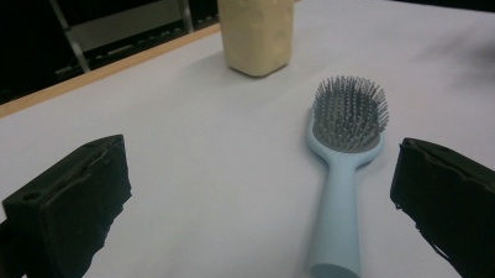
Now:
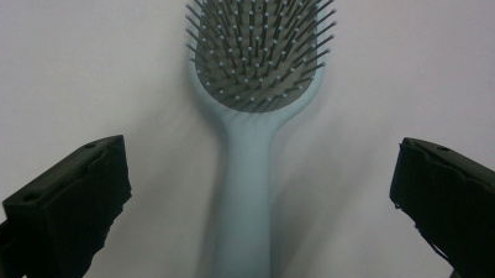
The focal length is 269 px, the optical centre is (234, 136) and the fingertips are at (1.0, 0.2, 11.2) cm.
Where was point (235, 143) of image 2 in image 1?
[333, 168]
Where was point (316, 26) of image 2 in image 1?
[378, 115]
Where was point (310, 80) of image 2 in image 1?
[377, 141]
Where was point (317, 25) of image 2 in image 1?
[378, 115]
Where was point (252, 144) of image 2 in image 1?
[344, 167]
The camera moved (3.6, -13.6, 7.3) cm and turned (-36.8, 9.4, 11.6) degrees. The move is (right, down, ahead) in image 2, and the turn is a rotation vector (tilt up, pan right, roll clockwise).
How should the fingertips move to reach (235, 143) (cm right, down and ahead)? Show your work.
Same point in image 1: (333, 168)
Lens distortion: small
With the camera's turn undone = (333, 168) rotated by (36.8, -9.4, -11.6) degrees = (282, -36)
Disparity in y = -36 - 143 = -179 px
Pixels from centre = -36 - 136 = -172 px
Depth = (focal length · move down - pixels from centre · move ahead) / disparity = (269 · (-13.6) - (-172) · 7.3) / (-179) = (-3658.4 - (-1255.6)) / (-179) = -2402.8 / (-179) = 13.4 cm
Right of the camera = (x - centre x) · depth / focal length = (235 - 234) · 13.4 / 269 = 0.0 cm
Down from the camera = (y - centre y) · depth / focal length = (143 - 136) · 13.4 / 269 = 0.3 cm
From the fingertips = (right, down, depth) - fingertips = (0.0, 0.3, 13.4) - (1.0, 0.2, 11.2) = (-1.0, 0.1, 2.2) cm
Would the fingertips close on that exact spot? no
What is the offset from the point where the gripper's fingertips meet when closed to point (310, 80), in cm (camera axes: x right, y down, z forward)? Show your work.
Same point in image 1: (377, 141)
Lens distortion: small
With the camera's turn undone = (377, 141) rotated by (36.8, -9.4, -11.6) degrees = (330, -82)
Disparity in y = -82 - 80 = -162 px
Pixels from centre = -82 - 136 = -218 px
Depth = (focal length · move down - pixels from centre · move ahead) / disparity = (269 · (-13.6) - (-218) · 7.3) / (-162) = (-3658.4 - (-1591.4)) / (-162) = -2067 / (-162) = 12.8 cm
Right of the camera = (x - centre x) · depth / focal length = (310 - 234) · 12.8 / 269 = 3.6 cm
Down from the camera = (y - centre y) · depth / focal length = (80 - 136) · 12.8 / 269 = -2.7 cm
From the fingertips = (right, down, depth) - fingertips = (3.6, -2.7, 12.8) - (1.0, 0.2, 11.2) = (2.6, -2.9, 1.6) cm
Would the fingertips close on that exact spot? no
